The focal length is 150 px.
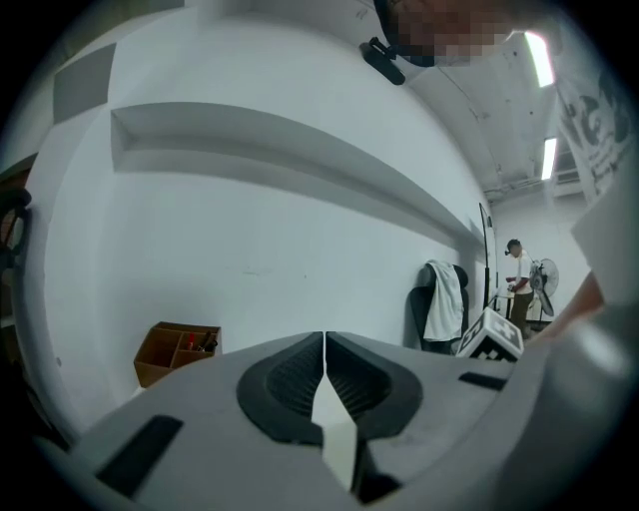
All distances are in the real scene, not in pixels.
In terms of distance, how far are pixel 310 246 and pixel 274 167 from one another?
326 millimetres

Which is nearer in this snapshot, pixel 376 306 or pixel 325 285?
pixel 325 285

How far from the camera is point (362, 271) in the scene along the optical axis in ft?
2.059

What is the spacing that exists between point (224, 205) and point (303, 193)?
0.921 ft

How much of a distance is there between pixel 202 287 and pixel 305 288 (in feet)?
1.063

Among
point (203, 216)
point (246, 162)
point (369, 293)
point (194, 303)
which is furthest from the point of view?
point (369, 293)

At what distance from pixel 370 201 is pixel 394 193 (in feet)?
0.572

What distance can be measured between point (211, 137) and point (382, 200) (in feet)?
2.685

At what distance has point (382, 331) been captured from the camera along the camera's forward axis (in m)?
0.654

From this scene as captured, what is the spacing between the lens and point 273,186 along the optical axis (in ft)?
1.621

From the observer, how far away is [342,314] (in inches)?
22.20

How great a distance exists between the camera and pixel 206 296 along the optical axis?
370 millimetres

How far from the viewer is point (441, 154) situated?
872 mm

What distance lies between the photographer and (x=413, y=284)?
0.795m

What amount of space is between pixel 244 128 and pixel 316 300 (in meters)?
0.640

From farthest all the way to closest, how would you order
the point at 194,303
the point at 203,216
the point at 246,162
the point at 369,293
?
the point at 369,293 → the point at 246,162 → the point at 203,216 → the point at 194,303

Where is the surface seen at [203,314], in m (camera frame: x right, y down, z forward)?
(-0.345, 0.177, 0.359)

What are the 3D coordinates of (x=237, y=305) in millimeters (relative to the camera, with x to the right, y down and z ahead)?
(-251, 155, 407)

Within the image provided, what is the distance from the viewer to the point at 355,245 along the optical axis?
625 mm

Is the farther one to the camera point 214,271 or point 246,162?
point 246,162

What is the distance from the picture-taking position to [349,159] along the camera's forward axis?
0.524 m

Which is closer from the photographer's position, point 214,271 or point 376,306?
point 214,271

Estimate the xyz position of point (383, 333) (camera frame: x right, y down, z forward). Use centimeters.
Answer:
(30.9, 38.9, 65.6)
